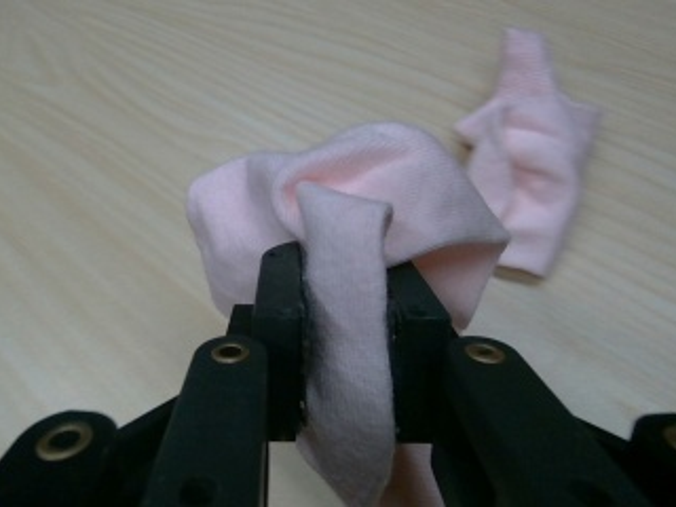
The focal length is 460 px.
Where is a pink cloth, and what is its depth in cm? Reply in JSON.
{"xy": [529, 132], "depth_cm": 21.6}
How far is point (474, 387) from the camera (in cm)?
6.3
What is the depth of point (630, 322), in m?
0.180
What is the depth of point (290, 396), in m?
0.080
